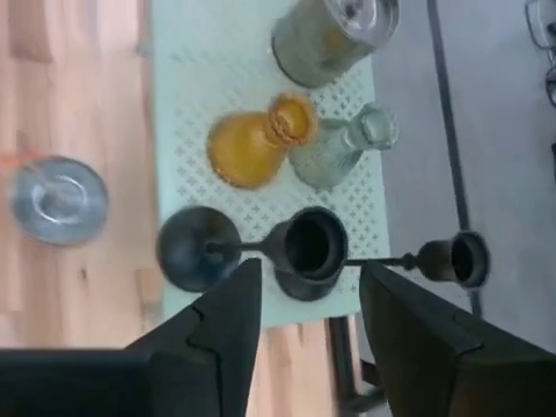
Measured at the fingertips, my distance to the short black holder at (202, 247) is 189mm.
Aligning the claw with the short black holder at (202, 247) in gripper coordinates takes 67mm left and 70mm down.
